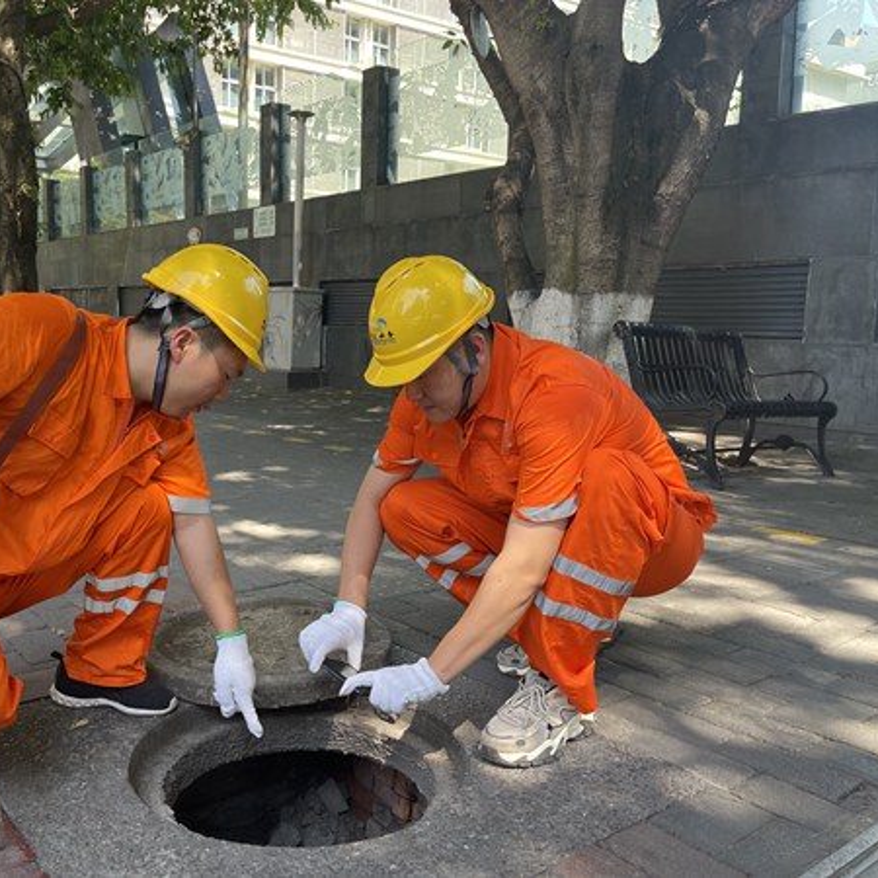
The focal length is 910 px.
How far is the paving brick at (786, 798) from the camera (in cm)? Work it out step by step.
Edges: (743, 782), (835, 823)
True size ≈ 22.1 cm
Apparent size = sqrt((835 - 743)^2 + (823 - 782)^2) = 101 px
Distance from the camera = focal length * true size / apparent size = 910 * 22.1 / 101 = 199.1 cm
